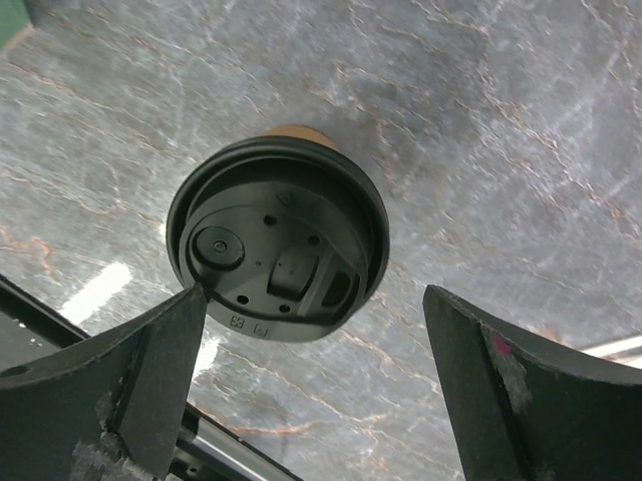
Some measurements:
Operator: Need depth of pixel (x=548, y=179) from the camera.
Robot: 25.3cm
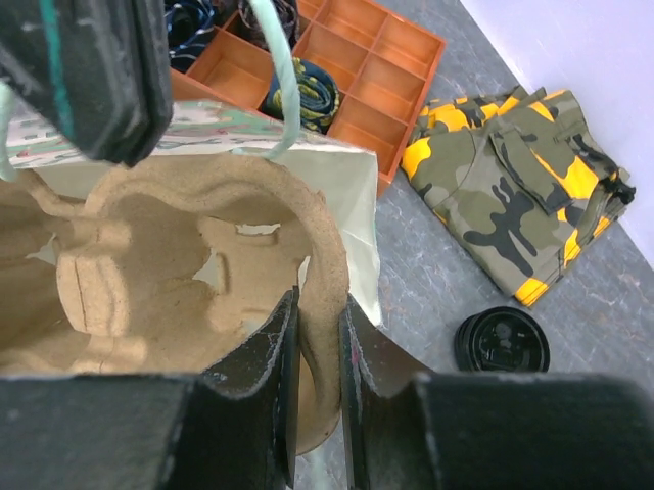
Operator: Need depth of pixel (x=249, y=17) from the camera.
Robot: 46.6cm
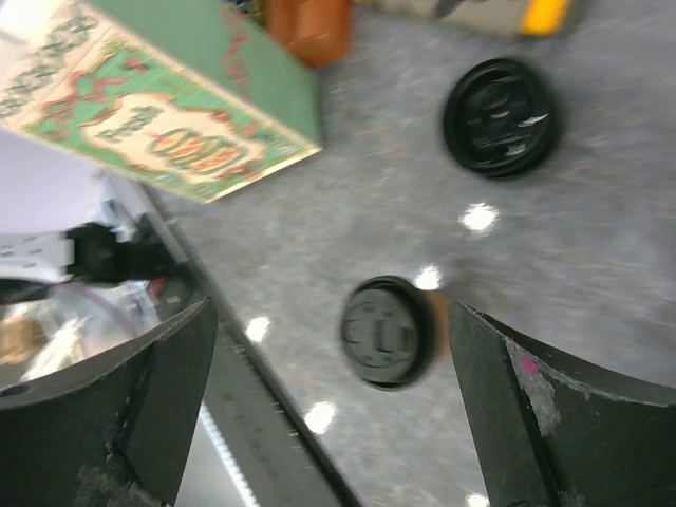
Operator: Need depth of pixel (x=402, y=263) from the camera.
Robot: 42.1cm
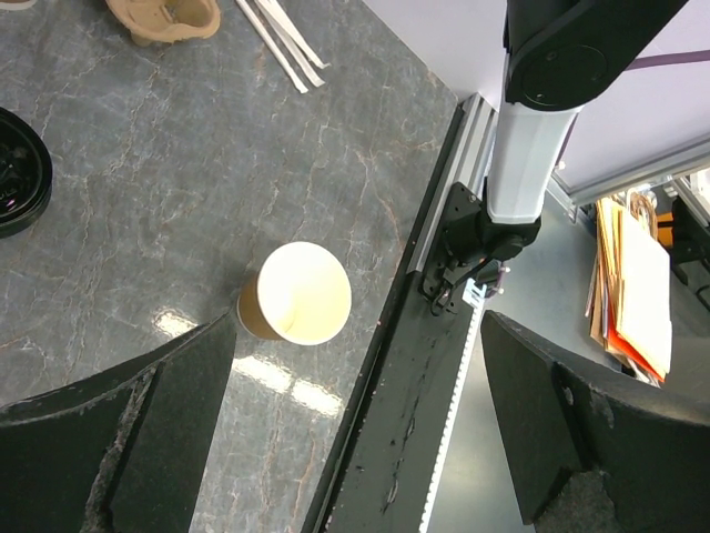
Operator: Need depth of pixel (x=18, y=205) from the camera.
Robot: 30.2cm
